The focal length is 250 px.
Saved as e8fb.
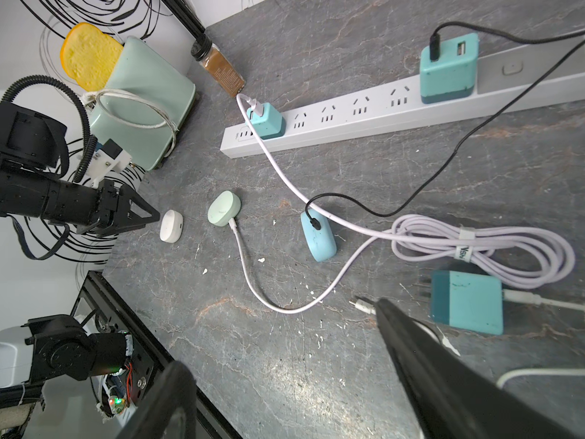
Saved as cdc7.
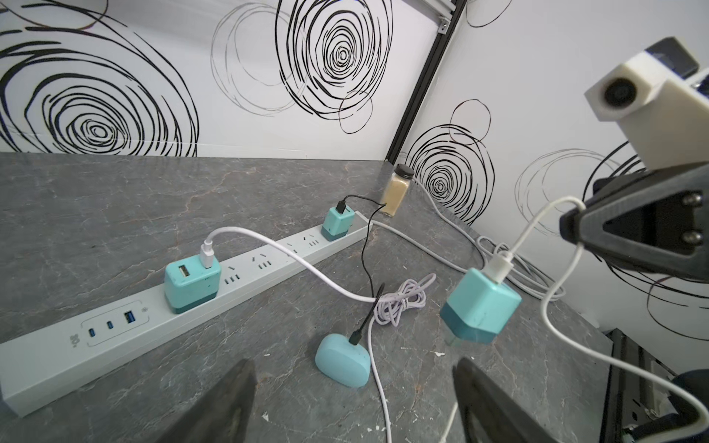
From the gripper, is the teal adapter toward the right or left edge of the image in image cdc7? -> left
